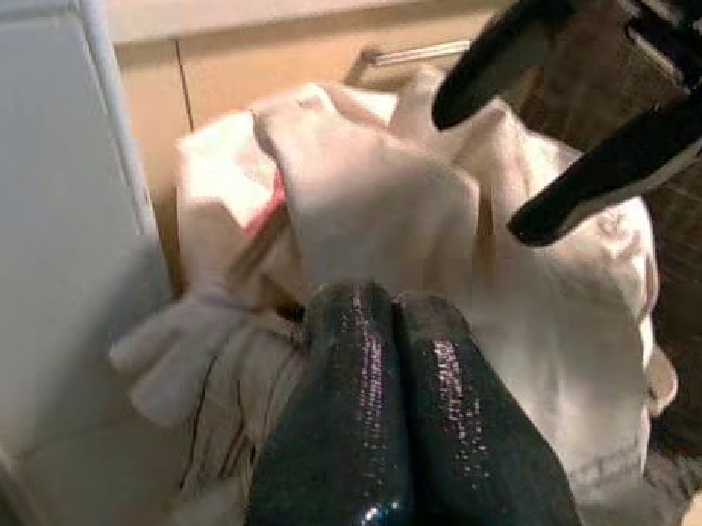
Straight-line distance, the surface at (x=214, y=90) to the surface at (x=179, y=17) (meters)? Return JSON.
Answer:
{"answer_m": 0.074}
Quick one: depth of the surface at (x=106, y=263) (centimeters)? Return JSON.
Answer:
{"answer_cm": 35.7}
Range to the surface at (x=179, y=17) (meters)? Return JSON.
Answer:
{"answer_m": 0.492}
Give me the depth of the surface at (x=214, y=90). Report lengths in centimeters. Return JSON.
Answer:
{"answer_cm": 55.0}
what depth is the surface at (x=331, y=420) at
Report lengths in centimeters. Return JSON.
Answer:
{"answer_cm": 6.3}
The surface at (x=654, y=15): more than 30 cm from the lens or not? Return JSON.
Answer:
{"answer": false}
